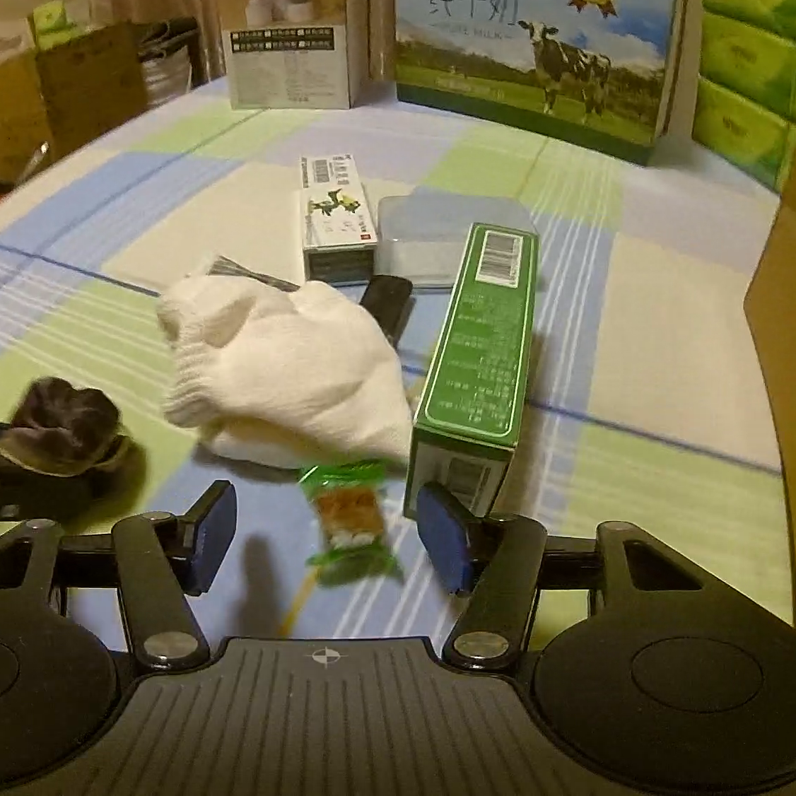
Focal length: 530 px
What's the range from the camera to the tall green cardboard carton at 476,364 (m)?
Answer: 0.159 m
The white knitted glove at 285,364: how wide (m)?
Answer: 0.085 m
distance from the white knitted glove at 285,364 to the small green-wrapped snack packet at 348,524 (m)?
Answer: 0.059 m
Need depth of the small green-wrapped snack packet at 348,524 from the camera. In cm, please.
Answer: 16.9 cm
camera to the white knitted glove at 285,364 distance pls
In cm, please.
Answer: 18.3 cm
